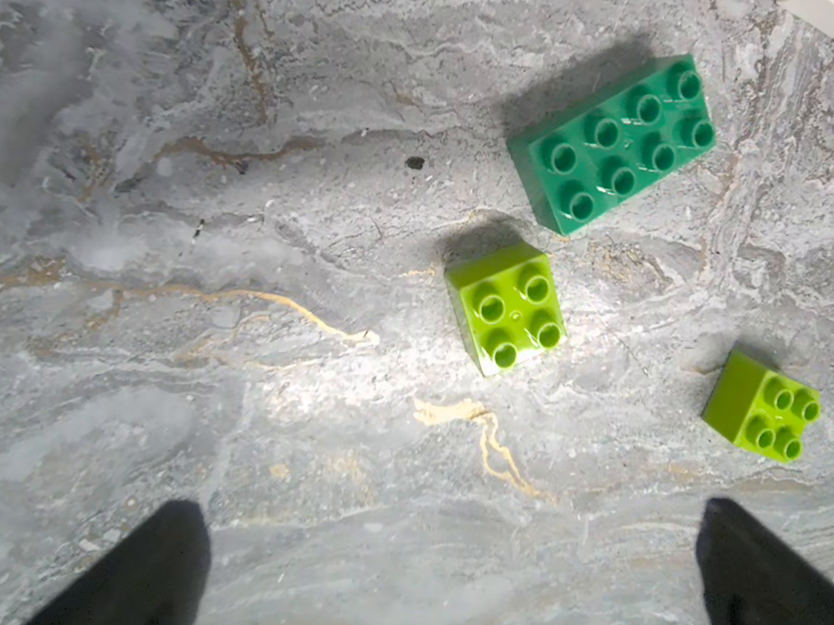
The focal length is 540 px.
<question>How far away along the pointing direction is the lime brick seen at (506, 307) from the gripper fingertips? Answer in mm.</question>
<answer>78 mm</answer>
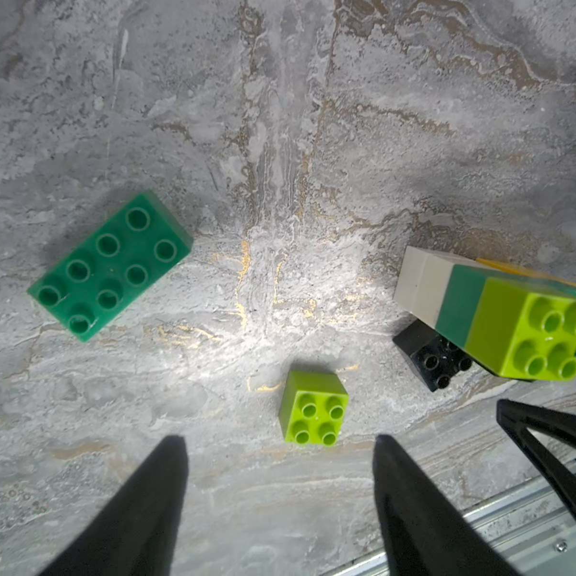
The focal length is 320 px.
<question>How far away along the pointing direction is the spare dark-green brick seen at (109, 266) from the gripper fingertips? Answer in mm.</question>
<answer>63 mm</answer>
